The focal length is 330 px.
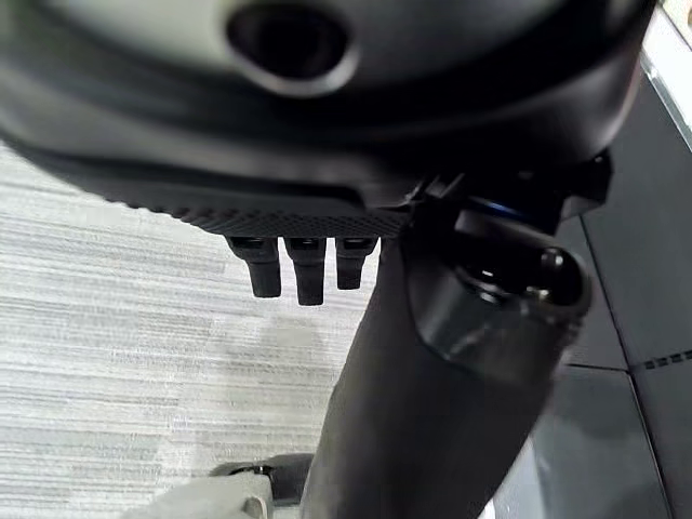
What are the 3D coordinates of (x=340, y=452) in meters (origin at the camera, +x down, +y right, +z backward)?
(0.053, -0.006, -0.096)

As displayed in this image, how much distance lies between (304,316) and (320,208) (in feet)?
2.13

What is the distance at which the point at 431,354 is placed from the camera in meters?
0.07

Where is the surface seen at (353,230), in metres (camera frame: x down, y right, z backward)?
(-0.011, -0.002, -0.088)

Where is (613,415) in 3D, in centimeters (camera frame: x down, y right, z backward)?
(22.5, 39.5, -51.2)

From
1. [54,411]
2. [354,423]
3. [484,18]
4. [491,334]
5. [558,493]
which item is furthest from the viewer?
[54,411]

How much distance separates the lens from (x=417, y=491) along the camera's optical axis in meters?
0.08

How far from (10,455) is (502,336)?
2.788 feet

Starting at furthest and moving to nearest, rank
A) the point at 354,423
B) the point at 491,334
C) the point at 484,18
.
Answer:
the point at 354,423 > the point at 491,334 > the point at 484,18

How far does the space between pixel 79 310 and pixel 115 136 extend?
76.9cm

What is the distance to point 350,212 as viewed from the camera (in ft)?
0.25

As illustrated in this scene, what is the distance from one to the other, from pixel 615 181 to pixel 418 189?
2.947 feet

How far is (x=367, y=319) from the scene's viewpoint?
8.7 cm

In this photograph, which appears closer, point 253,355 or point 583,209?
point 583,209

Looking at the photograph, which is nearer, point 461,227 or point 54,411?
point 461,227

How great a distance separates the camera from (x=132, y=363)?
61.6 centimetres

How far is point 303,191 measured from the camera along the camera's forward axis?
0.220 feet

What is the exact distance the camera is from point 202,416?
0.61 metres

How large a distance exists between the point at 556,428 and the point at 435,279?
0.56 metres

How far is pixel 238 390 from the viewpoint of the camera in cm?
63.1

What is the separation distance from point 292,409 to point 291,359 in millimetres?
94

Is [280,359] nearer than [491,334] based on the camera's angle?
No

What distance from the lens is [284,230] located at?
3.56 inches
